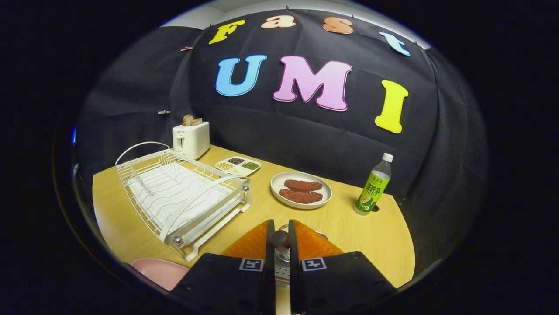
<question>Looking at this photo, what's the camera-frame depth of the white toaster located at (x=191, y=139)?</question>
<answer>47.6 centimetres.</answer>
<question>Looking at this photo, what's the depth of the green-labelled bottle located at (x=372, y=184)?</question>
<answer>32.5 centimetres.</answer>
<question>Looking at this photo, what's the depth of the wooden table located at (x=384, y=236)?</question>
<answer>25.9 centimetres.</answer>
